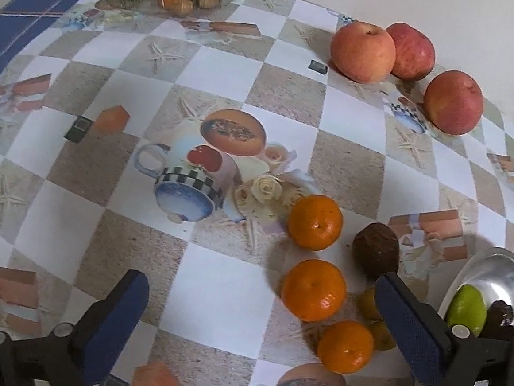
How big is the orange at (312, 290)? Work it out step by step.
Actual span ≈ 3.8 cm
Endpoints: (291, 312), (336, 267)
Span in the image = √((336 − 291)² + (312 − 267)²) = 64 px
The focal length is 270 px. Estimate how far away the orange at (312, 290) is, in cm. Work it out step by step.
Depth = focal length × actual span ÷ span in the image = 270 × 3.8 ÷ 64 = 16.0 cm
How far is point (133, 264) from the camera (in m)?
0.162
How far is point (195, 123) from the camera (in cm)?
21.0
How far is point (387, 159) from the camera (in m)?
0.226
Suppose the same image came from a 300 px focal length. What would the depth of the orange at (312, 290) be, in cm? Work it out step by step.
Depth = focal length × actual span ÷ span in the image = 300 × 3.8 ÷ 64 = 17.8 cm
